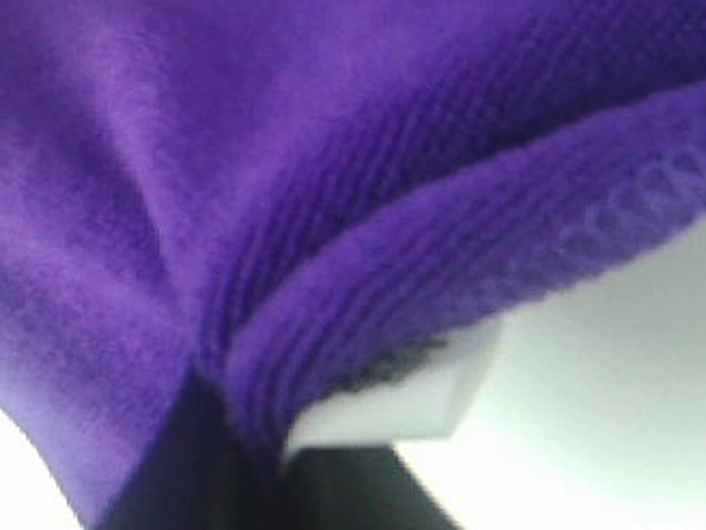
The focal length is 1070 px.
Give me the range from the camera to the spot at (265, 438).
About 3.8 in
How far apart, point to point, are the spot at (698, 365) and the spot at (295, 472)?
About 4.0 in
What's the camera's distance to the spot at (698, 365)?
About 7.0 in
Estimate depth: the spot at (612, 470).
About 7.5 in
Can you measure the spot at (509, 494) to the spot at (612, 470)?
About 0.8 in
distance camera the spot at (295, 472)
About 3.7 in
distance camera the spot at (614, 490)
About 7.6 in
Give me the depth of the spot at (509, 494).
About 7.9 in
